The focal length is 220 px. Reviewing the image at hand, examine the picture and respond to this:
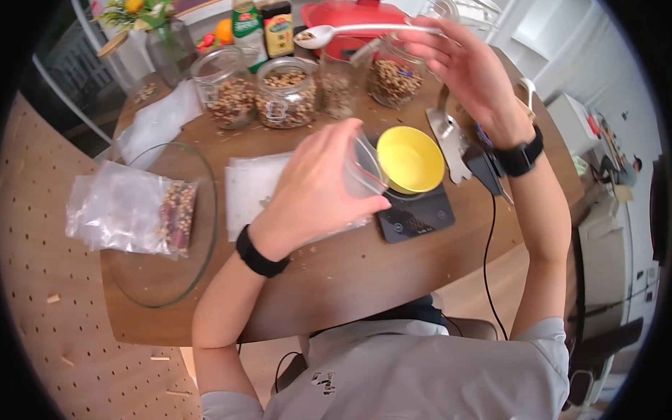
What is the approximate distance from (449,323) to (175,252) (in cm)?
69.9

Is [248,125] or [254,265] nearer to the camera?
[254,265]

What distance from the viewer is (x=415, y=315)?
1.392 ft

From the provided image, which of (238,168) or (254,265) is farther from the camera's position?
(238,168)

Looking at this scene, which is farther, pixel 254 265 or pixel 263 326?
pixel 263 326

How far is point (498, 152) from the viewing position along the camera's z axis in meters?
0.191

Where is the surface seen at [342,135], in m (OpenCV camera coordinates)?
(0.007, -0.074, 0.213)

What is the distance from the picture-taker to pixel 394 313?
0.439 metres

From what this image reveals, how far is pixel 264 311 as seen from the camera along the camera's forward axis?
1.057 ft

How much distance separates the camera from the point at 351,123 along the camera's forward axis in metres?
0.222

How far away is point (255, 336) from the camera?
307 millimetres

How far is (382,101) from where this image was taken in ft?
1.397

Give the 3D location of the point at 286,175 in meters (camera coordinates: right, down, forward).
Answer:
(-0.051, -0.035, 0.221)

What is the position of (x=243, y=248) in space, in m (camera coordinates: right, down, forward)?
(-0.090, 0.038, 0.199)

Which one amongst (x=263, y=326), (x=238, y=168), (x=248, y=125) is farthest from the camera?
(x=248, y=125)

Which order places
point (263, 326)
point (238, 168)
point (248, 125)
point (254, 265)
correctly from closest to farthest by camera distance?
point (254, 265), point (263, 326), point (238, 168), point (248, 125)

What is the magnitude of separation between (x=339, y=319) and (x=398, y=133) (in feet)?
1.067

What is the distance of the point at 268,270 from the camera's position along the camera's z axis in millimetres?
214

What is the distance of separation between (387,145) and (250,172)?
24.0 centimetres

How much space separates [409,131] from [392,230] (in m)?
0.170

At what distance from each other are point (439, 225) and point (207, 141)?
480 mm

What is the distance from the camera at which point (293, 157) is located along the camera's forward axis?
0.763 ft

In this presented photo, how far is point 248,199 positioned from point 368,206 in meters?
0.218
